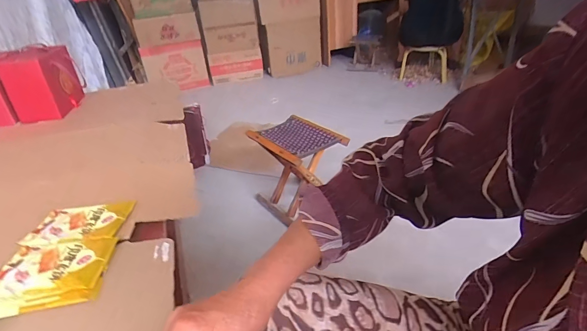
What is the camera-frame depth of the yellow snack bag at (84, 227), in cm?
59.5
